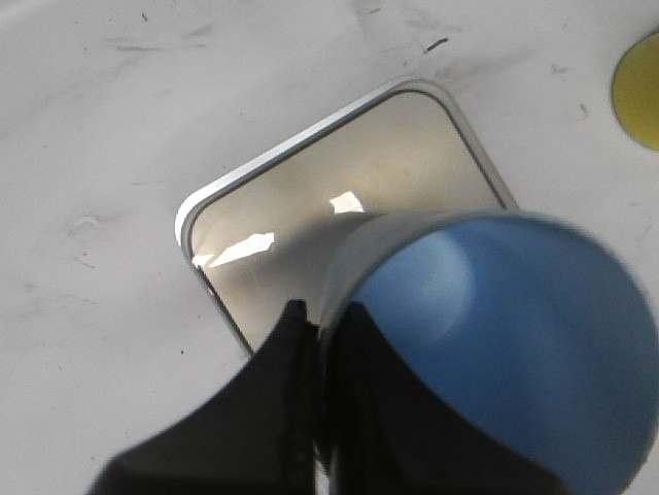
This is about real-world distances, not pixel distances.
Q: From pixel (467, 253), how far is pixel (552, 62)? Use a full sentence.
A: Measured point to point, pixel (467, 253) and pixel (552, 62) are 14.1 cm apart.
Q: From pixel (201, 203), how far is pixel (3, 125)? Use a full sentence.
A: Measured point to point, pixel (201, 203) and pixel (3, 125) are 11.7 cm apart.
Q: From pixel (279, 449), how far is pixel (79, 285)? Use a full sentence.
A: Measured point to point, pixel (279, 449) and pixel (79, 285) are 22.5 cm apart.
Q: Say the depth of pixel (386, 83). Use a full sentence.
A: Pixel (386, 83) appears at a camera distance of 24.1 cm.
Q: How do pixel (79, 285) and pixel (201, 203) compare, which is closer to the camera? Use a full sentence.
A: Comparing how far pixel (79, 285) and pixel (201, 203) are from the camera, the nearer is pixel (201, 203).
